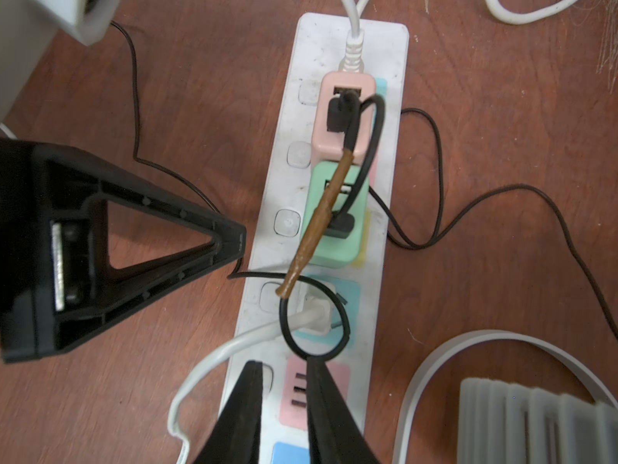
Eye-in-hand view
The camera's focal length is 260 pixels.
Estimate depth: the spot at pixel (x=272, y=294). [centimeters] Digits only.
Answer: 16.8
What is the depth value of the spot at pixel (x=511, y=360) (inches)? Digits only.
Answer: 6.8
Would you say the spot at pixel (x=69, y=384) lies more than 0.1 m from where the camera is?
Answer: yes
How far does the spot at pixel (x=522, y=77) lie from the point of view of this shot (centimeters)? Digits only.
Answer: 21.0
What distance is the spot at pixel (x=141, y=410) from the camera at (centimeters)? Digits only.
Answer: 16.1
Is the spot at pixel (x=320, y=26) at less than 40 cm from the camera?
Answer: yes
